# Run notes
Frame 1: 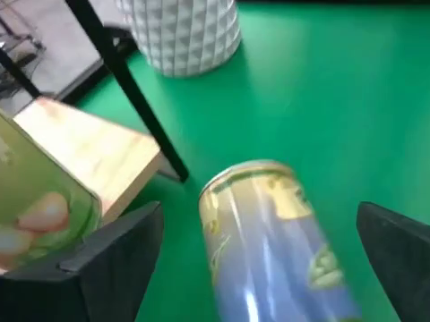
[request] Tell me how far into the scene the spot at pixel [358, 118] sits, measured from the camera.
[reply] I'd estimate 0.252 metres.
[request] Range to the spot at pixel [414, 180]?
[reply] Approximately 0.202 metres.
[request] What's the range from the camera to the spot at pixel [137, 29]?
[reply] Close to 0.342 metres.
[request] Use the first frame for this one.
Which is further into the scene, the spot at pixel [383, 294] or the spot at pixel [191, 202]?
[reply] The spot at pixel [191, 202] is the more distant one.
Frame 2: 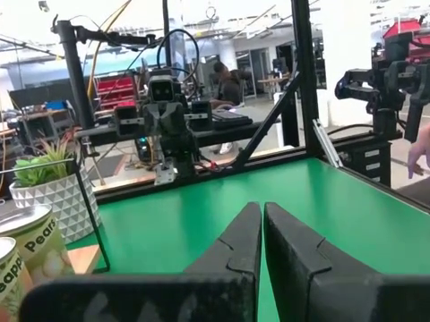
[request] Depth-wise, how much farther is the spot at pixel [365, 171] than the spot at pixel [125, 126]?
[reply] The spot at pixel [365, 171] is 0.270 metres farther back.
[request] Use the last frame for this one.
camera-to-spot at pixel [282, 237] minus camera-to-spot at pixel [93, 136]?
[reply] Something like -1.094 metres.
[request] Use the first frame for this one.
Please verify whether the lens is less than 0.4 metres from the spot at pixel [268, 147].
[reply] yes
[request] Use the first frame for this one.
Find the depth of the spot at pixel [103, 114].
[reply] 0.363 metres or so.
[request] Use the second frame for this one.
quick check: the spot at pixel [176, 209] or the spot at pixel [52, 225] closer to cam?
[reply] The spot at pixel [52, 225] is in front.
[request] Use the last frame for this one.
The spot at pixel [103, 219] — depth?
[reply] It's 0.669 metres away.
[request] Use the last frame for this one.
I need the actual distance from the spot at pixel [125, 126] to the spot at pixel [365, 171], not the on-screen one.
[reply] Somewhere around 0.696 metres.
